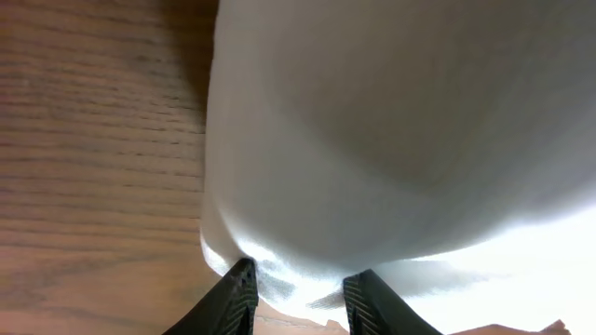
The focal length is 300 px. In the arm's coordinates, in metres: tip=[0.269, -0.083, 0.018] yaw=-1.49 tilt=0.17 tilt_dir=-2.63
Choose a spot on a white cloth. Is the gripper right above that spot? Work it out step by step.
White cloth: at (402, 117)
Spot straight below the gripper: (294, 249)
Error right in the picture ≈ 0.035 m
Error up in the picture ≈ 0.040 m
Picture right, in the arm's axes = (cos(yaw), sin(yaw)) = (cos(-1.49), sin(-1.49)) = (0.081, -0.997)
Picture up, in the arm's axes = (-sin(yaw), cos(yaw)) = (0.997, 0.081)
Move = error right · picture right + error up · picture up = 0.035 · (0.081, -0.997) + 0.040 · (0.997, 0.081) = (0.043, -0.032) m
Target = tip + move = (0.269, -0.083) + (0.043, -0.032) = (0.312, -0.115) m
Distance to move = √(0.043² + (-0.032)²) = 0.054 m
Lined up (within 0.02 m)? 0.054 ≥ 0.02, so no
